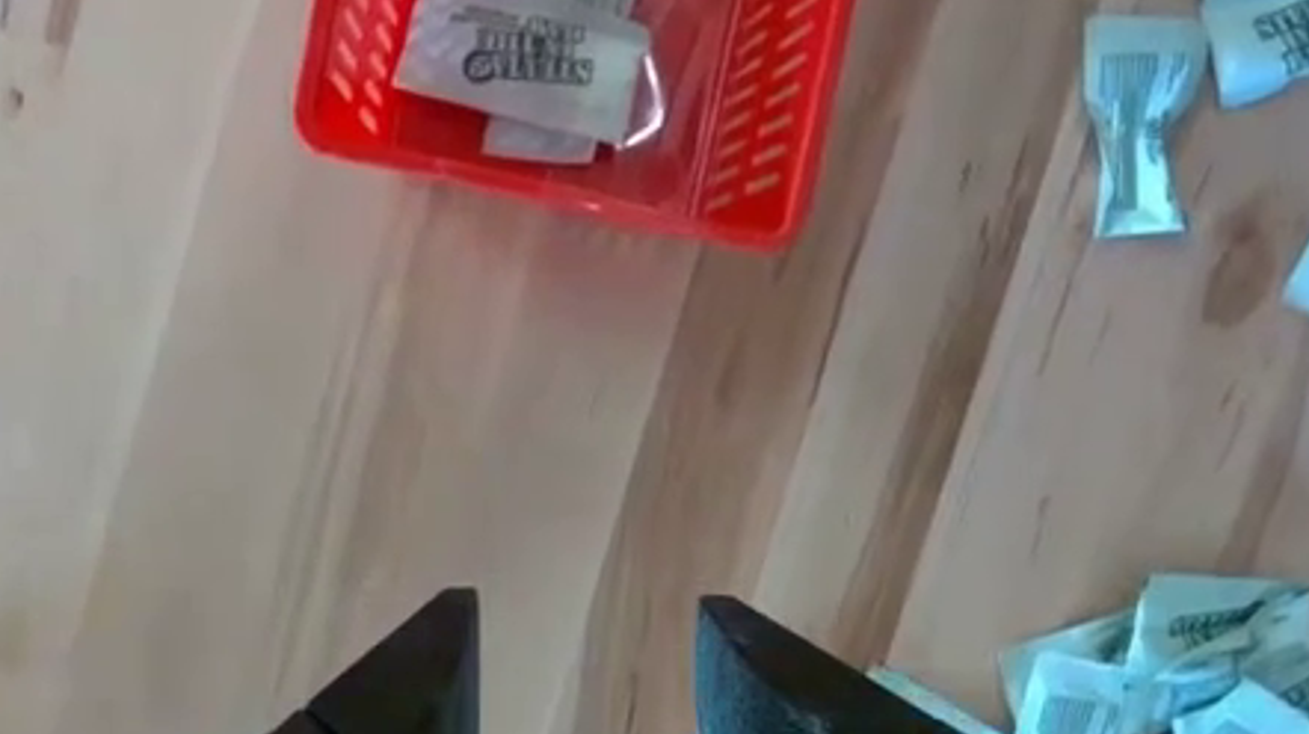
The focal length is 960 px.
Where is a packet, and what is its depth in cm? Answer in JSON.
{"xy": [1147, 51], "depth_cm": 26.1}
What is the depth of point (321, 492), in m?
0.26
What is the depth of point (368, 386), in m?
0.26
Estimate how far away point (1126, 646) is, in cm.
27.2
